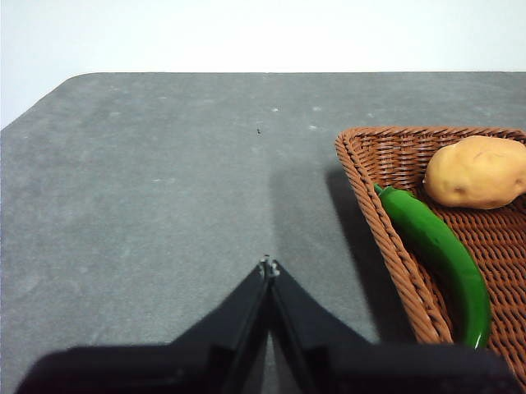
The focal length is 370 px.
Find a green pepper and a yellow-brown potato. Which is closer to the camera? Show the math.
Green pepper: at (428, 235), depth ≈ 26.9 cm
Yellow-brown potato: at (479, 171), depth ≈ 30.3 cm
Compare the depths: 26.9 < 30.3
Closer to the camera: green pepper
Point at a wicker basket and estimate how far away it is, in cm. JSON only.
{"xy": [389, 155], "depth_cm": 36.9}
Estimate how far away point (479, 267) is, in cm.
27.9
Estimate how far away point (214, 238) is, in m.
0.320
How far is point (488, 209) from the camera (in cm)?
33.8
